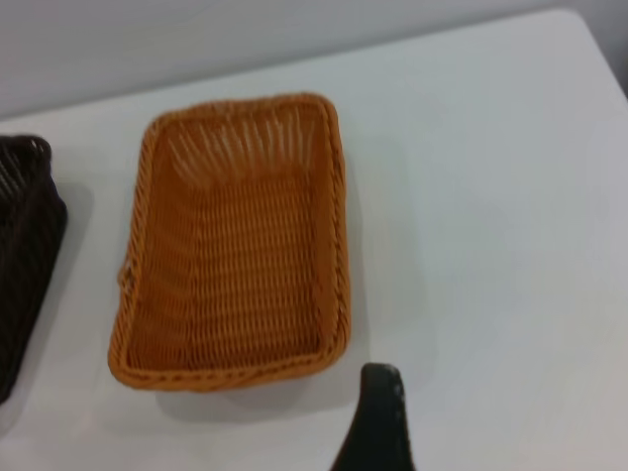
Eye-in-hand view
Query: Please give distance of the brown basket at (236, 245) from the point at (122, 167). (in cm) A rough figure will do. Say it as you would aloud.
Result: Nineteen centimetres
Query: quick q: the brown basket at (236, 245) farther from cam than the point at (423, 53)?
Result: No
Query: Can you tell me which is farther away, the point at (69, 21) or the point at (551, 450)?
Result: The point at (69, 21)
Query: How far is the point at (423, 53) away from the point at (412, 100)? (in cm) A rough figure will do. Say it as you would aloud.
Result: Seven centimetres
Query: Estimate the distance between the camera and the point at (361, 121). (in cm) A rough figure will do. Say it as you would aloud.
Result: Sixty-nine centimetres
Query: Is distance camera to the point at (122, 167) smaller than 100 centimetres?
Result: Yes
Query: What's the distance from my viewpoint to the point at (412, 100)? (in cm) A rough figure will do. Say it as you would aloud.
Result: Sixty-nine centimetres
Query: How far is the point at (387, 191) from me, looking through this camera? (in cm) A rough figure will do. Say it as you would aloud.
Result: Sixty-three centimetres
